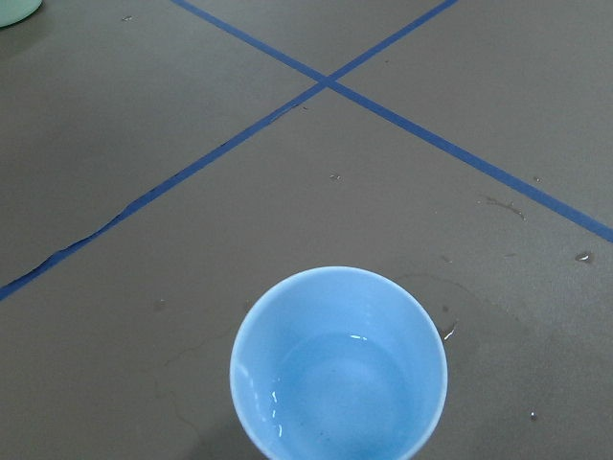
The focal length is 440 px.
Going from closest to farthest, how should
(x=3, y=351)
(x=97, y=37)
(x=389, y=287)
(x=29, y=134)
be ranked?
1. (x=389, y=287)
2. (x=3, y=351)
3. (x=29, y=134)
4. (x=97, y=37)

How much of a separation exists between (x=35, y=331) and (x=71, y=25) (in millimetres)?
386

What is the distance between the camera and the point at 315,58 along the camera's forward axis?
414mm

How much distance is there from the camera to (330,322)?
202mm

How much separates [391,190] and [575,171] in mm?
128

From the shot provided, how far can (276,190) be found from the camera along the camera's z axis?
12.55 inches

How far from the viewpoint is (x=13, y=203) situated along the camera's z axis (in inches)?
13.15

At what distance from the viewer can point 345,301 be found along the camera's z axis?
18.9cm

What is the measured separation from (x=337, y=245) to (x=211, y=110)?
0.590 feet

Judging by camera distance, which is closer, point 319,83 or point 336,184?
point 336,184

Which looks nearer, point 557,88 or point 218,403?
point 218,403

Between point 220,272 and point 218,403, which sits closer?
point 218,403

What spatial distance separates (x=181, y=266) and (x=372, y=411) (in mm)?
149

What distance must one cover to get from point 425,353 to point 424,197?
0.512 ft

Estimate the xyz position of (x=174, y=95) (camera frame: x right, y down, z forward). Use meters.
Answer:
(-0.119, -0.120, 0.399)

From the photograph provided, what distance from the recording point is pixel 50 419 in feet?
0.770

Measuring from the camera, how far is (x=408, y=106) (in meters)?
0.361

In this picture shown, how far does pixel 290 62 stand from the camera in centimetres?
41.4

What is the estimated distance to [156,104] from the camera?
1.289 ft

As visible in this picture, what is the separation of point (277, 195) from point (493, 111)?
0.608ft

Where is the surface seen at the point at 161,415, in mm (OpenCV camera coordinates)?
(-76, 98, 231)

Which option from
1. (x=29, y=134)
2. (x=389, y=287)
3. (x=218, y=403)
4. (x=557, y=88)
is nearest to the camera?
(x=389, y=287)

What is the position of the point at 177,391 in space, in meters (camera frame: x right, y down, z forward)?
(-0.070, 0.088, 0.238)
